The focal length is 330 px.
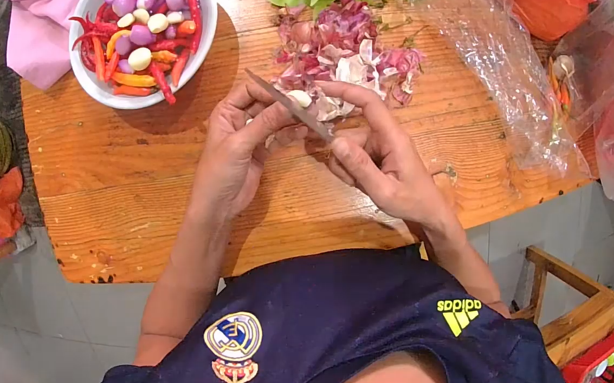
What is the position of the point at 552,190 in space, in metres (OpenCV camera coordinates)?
(0.338, 0.013, 0.370)

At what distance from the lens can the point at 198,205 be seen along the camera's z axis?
0.264 m

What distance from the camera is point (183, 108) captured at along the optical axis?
1.052 ft

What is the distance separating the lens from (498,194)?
14.43 inches

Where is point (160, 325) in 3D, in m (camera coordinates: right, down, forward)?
(-0.153, 0.151, 0.316)

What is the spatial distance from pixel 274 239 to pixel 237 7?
0.250 meters

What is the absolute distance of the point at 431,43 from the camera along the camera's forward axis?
31.9 cm

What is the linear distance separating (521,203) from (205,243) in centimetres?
37.9

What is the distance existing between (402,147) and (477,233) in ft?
3.703

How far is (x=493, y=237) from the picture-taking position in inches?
48.62

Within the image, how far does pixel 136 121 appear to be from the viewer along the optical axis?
0.322 metres

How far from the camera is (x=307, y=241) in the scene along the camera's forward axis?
0.361m

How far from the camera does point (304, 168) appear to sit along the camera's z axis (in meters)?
0.345

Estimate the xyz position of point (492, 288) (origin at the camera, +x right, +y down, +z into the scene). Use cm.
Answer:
(21.7, 12.0, 33.7)

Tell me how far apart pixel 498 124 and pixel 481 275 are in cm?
17.7

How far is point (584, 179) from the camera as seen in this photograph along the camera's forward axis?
370 millimetres

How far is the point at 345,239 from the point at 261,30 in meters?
0.240

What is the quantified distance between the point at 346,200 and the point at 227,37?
21.3 cm
